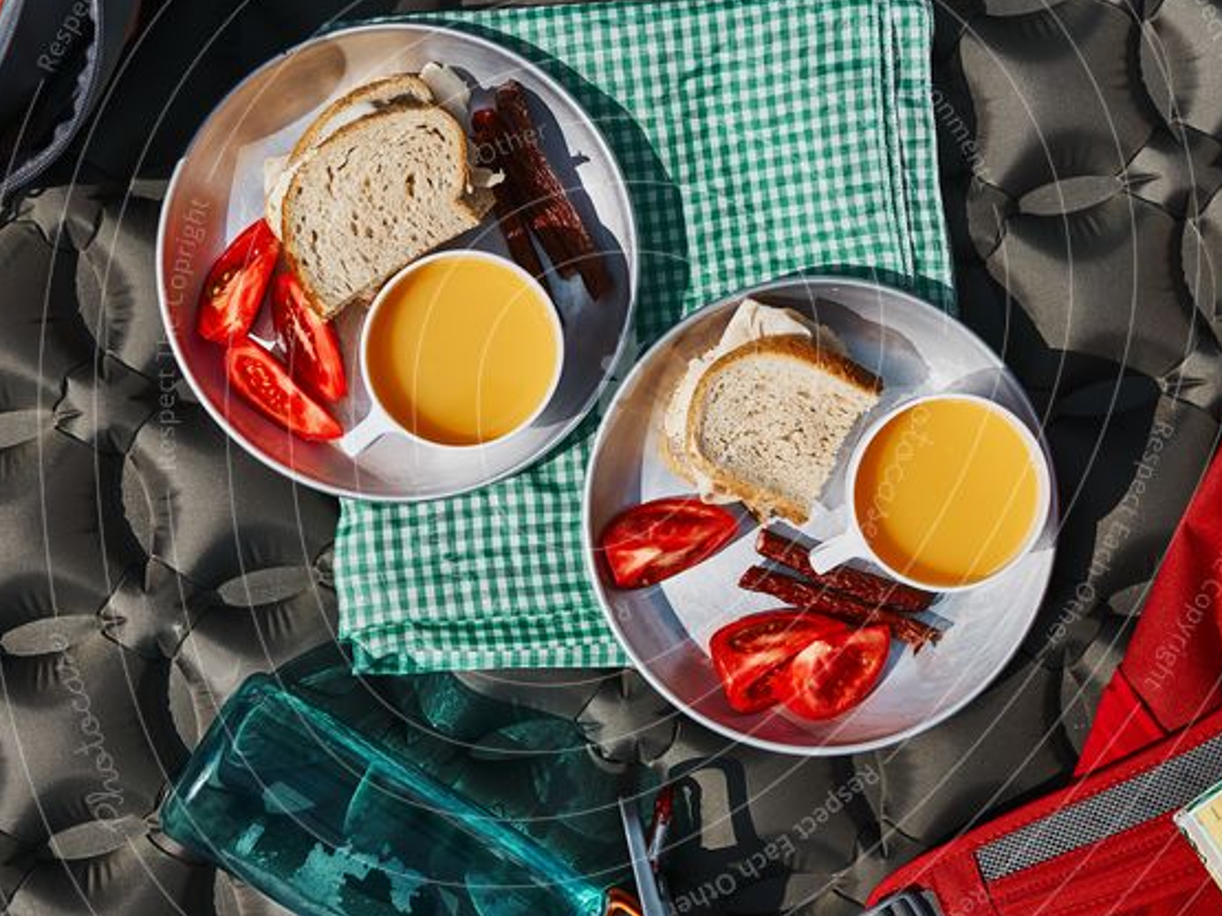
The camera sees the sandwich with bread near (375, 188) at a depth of 70.6 cm.
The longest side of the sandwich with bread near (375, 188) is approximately 11.0 cm.
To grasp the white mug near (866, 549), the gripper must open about 8.9 cm.
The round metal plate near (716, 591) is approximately 21.1 cm in width.
